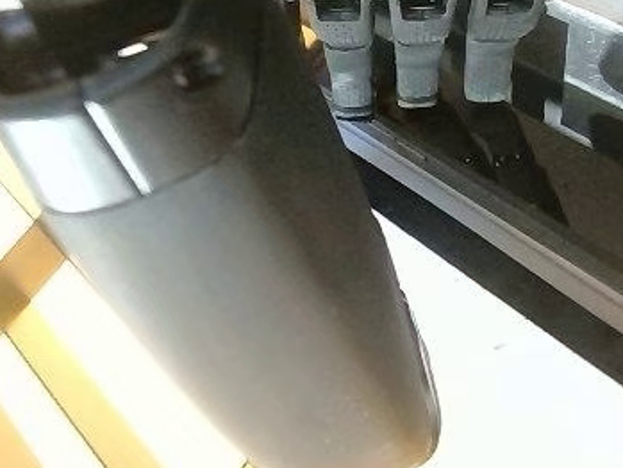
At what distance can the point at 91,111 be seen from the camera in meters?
0.052

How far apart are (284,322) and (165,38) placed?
0.035 meters

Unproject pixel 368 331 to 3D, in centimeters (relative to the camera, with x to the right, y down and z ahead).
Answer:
(0.8, 1.4, 7.7)

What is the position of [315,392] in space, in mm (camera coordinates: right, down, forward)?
(1, 22, 77)

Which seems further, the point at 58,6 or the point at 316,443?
the point at 316,443

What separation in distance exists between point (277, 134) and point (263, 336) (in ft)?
0.085

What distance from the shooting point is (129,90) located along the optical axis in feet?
0.168

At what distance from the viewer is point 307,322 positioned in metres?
0.070

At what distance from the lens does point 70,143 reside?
0.054 metres

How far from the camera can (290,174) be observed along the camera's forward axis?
0.061 m

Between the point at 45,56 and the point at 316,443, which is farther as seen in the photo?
the point at 316,443

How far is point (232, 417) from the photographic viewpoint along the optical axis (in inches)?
3.10

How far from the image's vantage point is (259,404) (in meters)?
0.077

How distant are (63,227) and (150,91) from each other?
20 millimetres

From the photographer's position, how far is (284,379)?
0.243 ft
